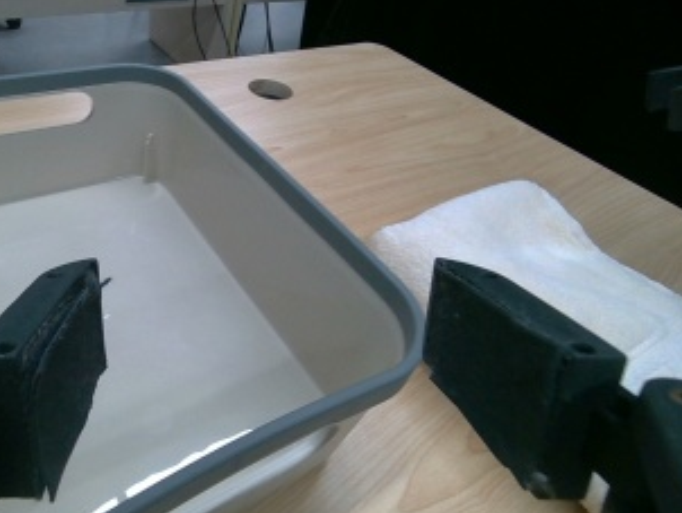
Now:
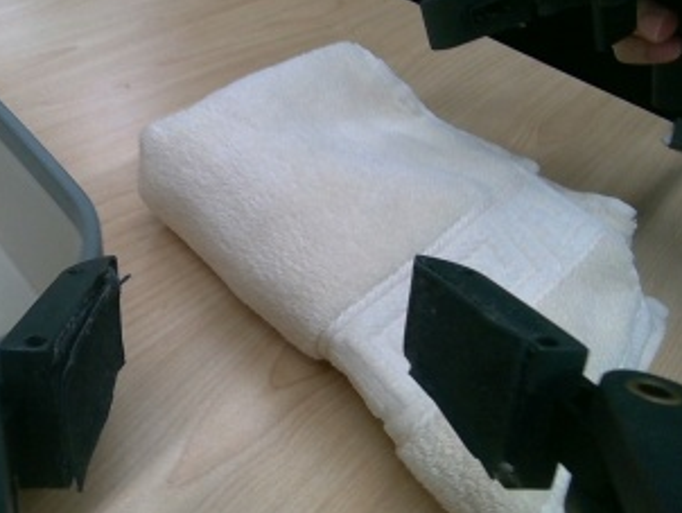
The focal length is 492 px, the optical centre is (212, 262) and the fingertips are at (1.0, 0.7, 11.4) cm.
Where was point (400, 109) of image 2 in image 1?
[573, 242]
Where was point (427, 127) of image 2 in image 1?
[597, 260]
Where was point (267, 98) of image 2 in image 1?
[474, 220]
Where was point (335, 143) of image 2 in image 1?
[528, 264]
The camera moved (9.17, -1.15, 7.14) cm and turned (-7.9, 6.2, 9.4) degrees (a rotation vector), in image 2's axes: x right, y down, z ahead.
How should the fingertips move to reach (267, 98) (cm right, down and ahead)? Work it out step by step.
Match in image 1: (474, 220)
Lens distortion: small
Without the rotation = (474, 220) rotated by (7.9, -6.2, -9.4) degrees = (400, 117)
Disparity in x = 400 - 267 = 133 px
Pixels from centre = 400 - 212 = 188 px
Depth = (focal length * move right - pixels from centre * move ahead) / disparity = (492 * 9.17 - 188 * 7.14) / 133 = (4511.64 - 1342.32) / 133 = 3169.32 / 133 = 23.8 cm
Right of the camera = (x - centre x) * depth / focal length = (267 - 212) * 23.8 / 492 = 2.7 cm
Down from the camera = (y - centre y) * depth / focal length = (98 - 262) * 23.8 / 492 = -7.9 cm
Offset = (right, down, depth) - fingertips = (2.7, -7.9, 23.8) - (1.0, 0.7, 11.4) = (1.7, -8.6, 12.4) cm
Between the fingers? no
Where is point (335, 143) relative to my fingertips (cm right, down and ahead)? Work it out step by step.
Match in image 1: (528, 264)
Lens distortion: small
Without the rotation = (528, 264) rotated by (7.9, -6.2, -9.4) degrees = (453, 153)
Disparity in x = 453 - 335 = 118 px
Pixels from centre = 453 - 212 = 241 px
Depth = (focal length * move right - pixels from centre * move ahead) / disparity = (492 * 9.17 - 241 * 7.14) / 118 = (4511.64 - 1720.74) / 118 = 2790.9 / 118 = 23.7 cm
Right of the camera = (x - centre x) * depth / focal length = (335 - 212) * 23.7 / 492 = 5.9 cm
Down from the camera = (y - centre y) * depth / focal length = (143 - 262) * 23.7 / 492 = -5.7 cm
Offset = (right, down, depth) - fingertips = (5.9, -5.7, 23.7) - (1.0, 0.7, 11.4) = (4.9, -6.4, 12.3) cm
Between the fingers? no
